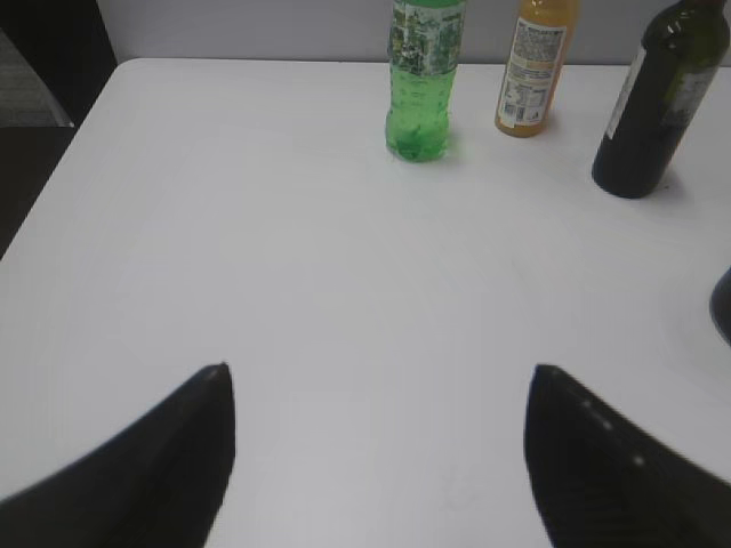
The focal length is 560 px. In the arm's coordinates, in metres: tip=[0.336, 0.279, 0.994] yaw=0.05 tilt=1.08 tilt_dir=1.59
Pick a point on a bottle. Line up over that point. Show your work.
Bottle: pixel (683, 46)
Spot straight below the gripper: below the image
Error right in the image ≈ 0.232 m
Error up in the image ≈ 0.339 m
Image right, in the arm's axes = (cos(yaw), sin(yaw)) = (cos(0.05), sin(0.05)) = (0.999, 0.050)
Image up, in the arm's axes = (-sin(yaw), cos(yaw)) = (-0.050, 0.999)
Move = error right × image right + error up × image up = 0.232 × (0.999, 0.050) + 0.339 × (-0.050, 0.999) = (0.215, 0.350) m
Goal = tip + move = (0.336, 0.279) + (0.215, 0.350) = (0.551, 0.629) m
Distance to move = √(0.215² + 0.350²) = 0.411 m
Lined up before moving (within 0.02 m)? 0.411 ≥ 0.02, so no
